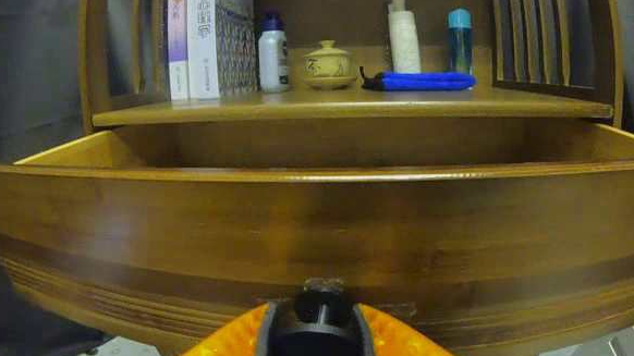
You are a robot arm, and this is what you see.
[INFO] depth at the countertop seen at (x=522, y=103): 0.27 m
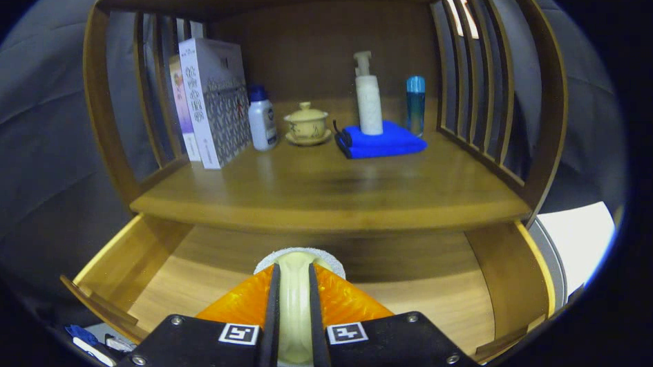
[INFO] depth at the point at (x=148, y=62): 0.22 m
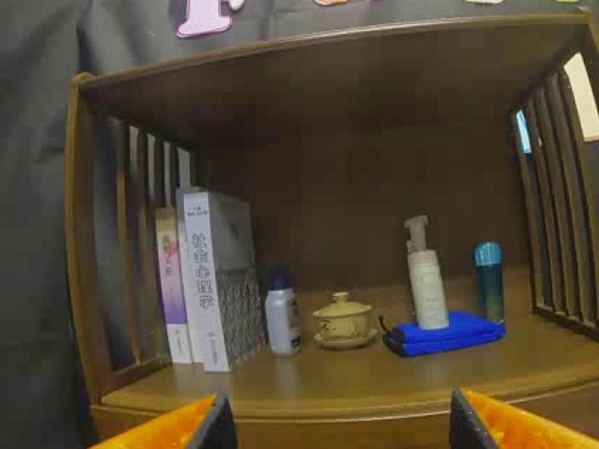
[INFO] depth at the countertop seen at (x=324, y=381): 0.46 m
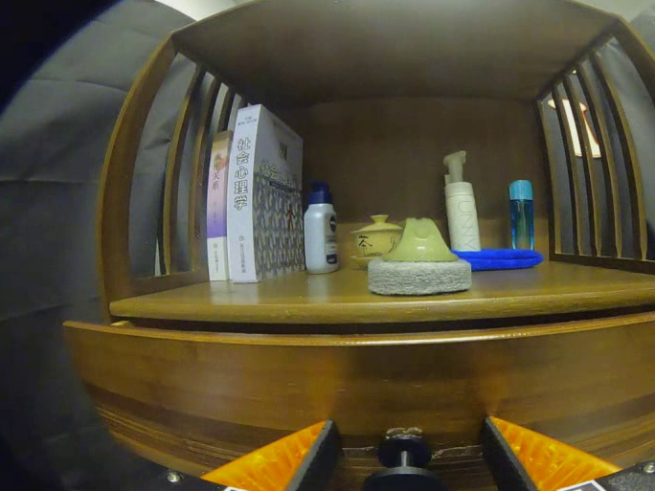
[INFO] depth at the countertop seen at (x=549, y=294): 0.15 m
